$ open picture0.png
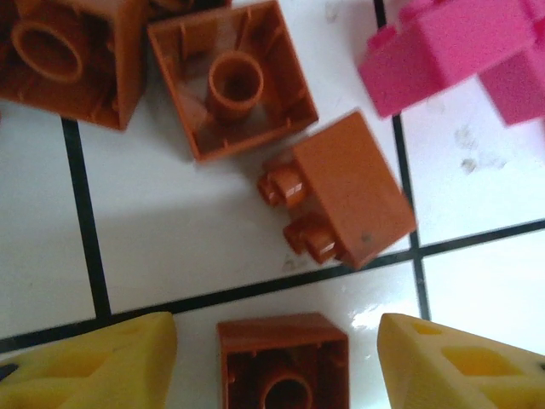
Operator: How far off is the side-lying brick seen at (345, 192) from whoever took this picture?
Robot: 7.5cm
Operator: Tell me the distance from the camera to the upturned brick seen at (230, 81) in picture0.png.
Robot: 8.9cm
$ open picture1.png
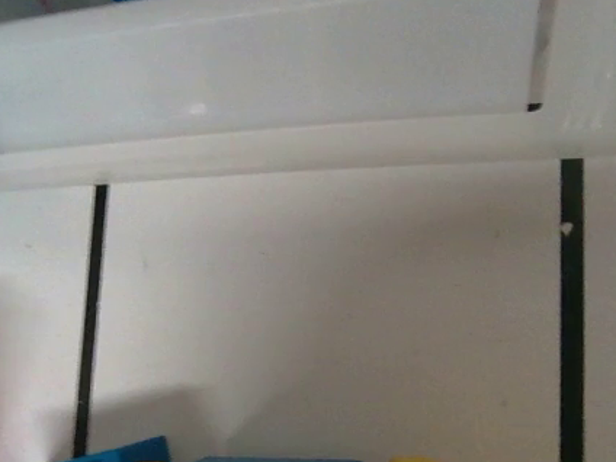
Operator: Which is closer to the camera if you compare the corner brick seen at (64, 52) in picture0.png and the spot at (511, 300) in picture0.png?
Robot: the corner brick seen at (64, 52) in picture0.png
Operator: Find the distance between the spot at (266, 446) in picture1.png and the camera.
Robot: 11.2cm
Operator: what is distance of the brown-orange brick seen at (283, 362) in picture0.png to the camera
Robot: 8.7cm
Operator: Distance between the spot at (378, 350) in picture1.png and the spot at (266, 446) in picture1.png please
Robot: 3.0cm
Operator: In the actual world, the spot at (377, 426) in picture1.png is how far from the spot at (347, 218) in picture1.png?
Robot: 4.1cm
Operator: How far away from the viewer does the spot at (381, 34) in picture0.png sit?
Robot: 10.0cm
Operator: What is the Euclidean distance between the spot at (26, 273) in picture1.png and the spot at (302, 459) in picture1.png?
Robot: 7.9cm
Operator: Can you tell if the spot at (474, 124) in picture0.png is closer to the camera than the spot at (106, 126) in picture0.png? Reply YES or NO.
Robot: NO
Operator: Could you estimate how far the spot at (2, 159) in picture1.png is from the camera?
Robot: 9.6cm
